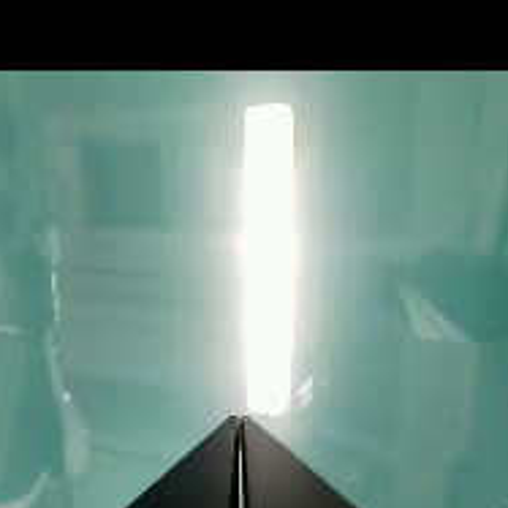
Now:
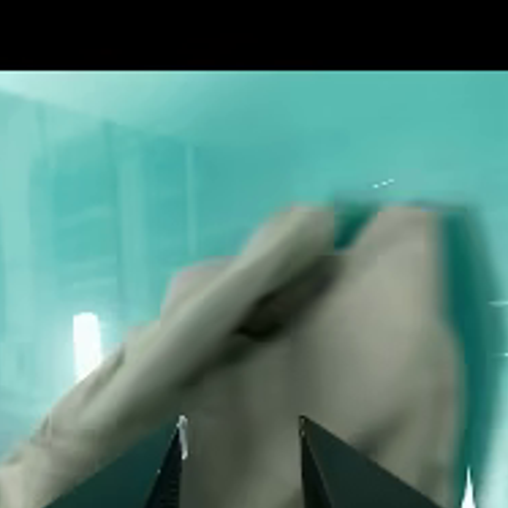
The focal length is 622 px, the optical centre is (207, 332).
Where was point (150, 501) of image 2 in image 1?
on the gripper
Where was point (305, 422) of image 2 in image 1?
on the gripper
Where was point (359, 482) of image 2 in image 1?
on the gripper
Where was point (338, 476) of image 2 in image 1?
on the gripper
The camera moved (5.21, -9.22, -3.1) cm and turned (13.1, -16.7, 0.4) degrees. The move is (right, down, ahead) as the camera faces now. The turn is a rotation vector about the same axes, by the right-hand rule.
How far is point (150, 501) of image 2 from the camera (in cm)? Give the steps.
Same point in image 1: it moves with the camera, so can't triangulate
Depth ≈ 12.6 cm
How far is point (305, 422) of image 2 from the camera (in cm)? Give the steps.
Same point in image 1: it moves with the camera, so can't triangulate
Depth ≈ 15.9 cm
